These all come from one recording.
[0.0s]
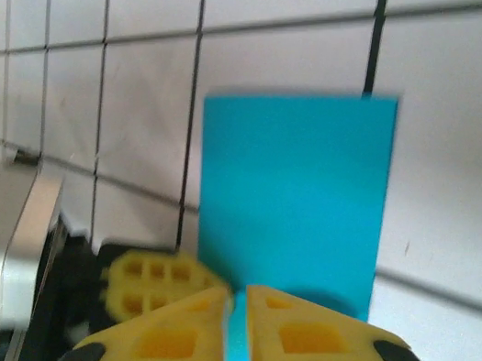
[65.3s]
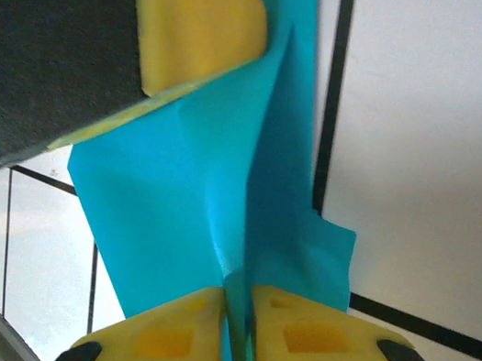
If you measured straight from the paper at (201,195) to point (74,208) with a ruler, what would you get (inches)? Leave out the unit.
3

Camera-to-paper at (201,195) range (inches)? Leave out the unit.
5

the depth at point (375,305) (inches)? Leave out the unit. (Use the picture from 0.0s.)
6

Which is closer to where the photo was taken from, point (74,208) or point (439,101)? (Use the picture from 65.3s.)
point (439,101)

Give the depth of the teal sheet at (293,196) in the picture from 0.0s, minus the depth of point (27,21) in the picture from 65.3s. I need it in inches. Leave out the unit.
4

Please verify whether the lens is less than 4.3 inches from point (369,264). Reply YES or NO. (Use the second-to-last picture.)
NO.

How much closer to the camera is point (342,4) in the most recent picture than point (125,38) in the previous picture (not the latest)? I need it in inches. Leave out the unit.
6

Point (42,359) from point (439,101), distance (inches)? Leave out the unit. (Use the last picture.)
9

